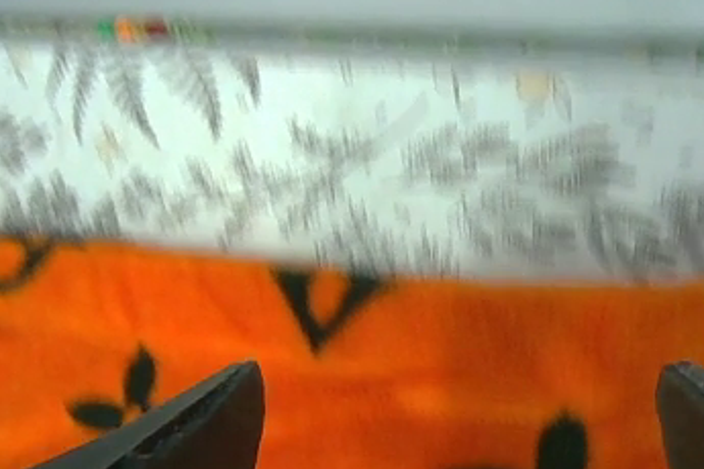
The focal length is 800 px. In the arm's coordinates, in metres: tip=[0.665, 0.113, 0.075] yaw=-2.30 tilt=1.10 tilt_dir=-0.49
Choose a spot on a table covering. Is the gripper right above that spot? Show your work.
Table covering: at (478, 186)
Going straight down, the gripper lands at: (565, 388)
Gap right in the image ≈ -0.028 m
Gap up in the image ≈ 0.058 m
Image right, in the arm's axes = (cos(yaw), sin(yaw)) = (cos(-2.30), sin(-2.30)) = (-0.666, -0.746)
Image up, in the arm's axes = (-sin(yaw), cos(yaw)) = (0.746, -0.666)
Move = gap right * image right + gap up * image up = -0.028 * (-0.666, -0.746) + 0.058 * (0.746, -0.666) = (0.062, -0.018) m
Goal = tip + move = (0.665, 0.113) + (0.062, -0.018) = (0.727, 0.095) m
Distance to move = sqrt(0.062^2 + (-0.018)^2) = 0.065 m
Lined up (within 0.02 m)? 0.065 >= 0.02, so no
